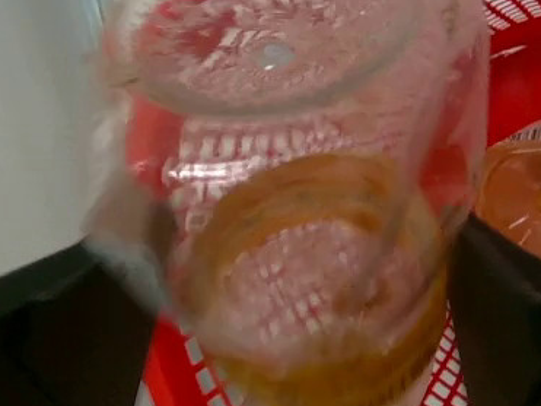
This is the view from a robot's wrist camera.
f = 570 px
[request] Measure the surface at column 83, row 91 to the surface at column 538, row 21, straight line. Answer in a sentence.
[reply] The distance of the surface at column 83, row 91 from the surface at column 538, row 21 is about 0.408 m.
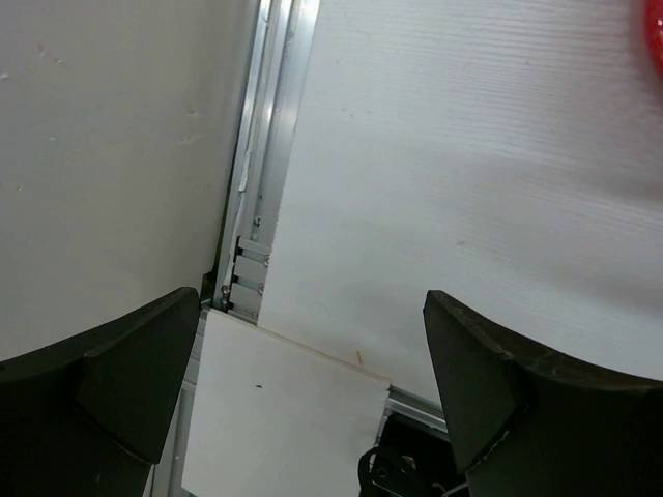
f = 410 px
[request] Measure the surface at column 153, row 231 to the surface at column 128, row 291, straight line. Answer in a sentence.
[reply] The distance of the surface at column 153, row 231 from the surface at column 128, row 291 is about 0.056 m.
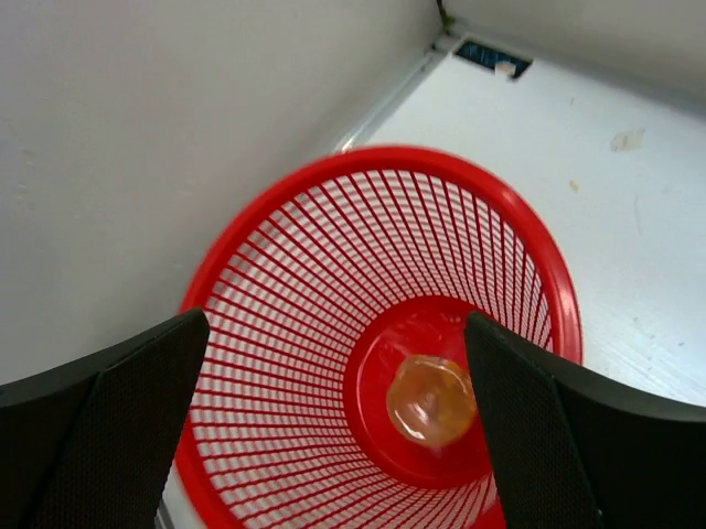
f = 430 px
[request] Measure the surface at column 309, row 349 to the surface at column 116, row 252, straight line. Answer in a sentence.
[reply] The distance of the surface at column 309, row 349 from the surface at column 116, row 252 is about 0.324 m.
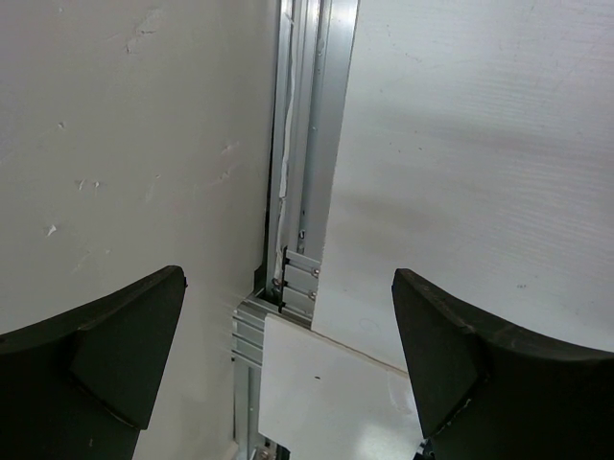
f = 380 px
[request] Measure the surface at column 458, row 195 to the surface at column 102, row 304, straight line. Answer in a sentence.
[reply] The distance of the surface at column 458, row 195 from the surface at column 102, row 304 is about 0.235 m.
